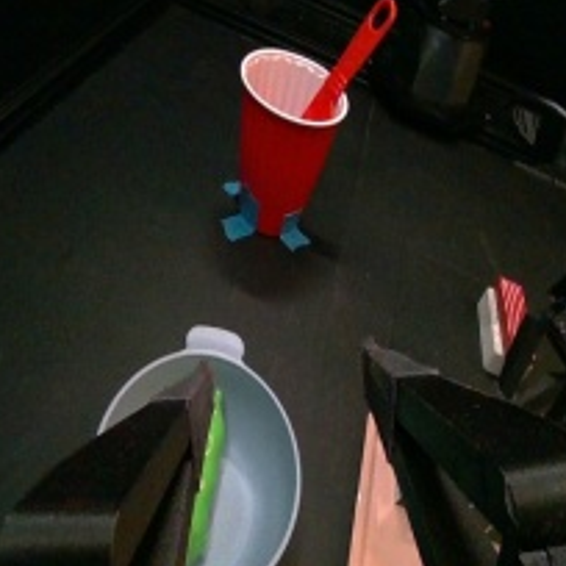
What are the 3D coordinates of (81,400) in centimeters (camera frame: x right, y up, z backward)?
(-13.9, -6.1, -29.6)

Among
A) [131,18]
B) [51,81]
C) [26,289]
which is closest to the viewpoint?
[26,289]

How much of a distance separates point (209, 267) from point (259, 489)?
0.165 meters

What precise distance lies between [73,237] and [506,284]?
39.8 centimetres

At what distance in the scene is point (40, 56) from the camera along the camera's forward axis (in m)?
0.458

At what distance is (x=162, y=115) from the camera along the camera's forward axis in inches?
19.36

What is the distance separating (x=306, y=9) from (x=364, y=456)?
0.607m

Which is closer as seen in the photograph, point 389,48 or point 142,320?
point 142,320

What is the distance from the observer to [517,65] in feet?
2.502

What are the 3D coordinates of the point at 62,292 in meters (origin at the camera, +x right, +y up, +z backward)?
(-0.173, -0.006, -0.339)

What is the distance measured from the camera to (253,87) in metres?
0.389

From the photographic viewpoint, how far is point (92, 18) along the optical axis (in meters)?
0.524

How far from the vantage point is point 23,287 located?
1.094 ft

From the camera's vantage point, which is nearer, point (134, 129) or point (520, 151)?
point (134, 129)

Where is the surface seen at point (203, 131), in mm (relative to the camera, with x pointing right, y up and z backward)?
(-89, 127, -492)

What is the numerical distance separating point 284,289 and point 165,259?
0.350 ft

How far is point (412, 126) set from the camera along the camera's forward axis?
23.98 inches

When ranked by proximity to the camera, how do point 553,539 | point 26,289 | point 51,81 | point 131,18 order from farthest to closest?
point 131,18, point 51,81, point 26,289, point 553,539

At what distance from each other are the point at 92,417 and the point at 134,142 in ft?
0.798

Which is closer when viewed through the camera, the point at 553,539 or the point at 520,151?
the point at 553,539

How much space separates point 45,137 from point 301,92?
0.827 ft

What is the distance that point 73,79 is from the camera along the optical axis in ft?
1.592

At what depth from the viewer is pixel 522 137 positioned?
64.7 cm
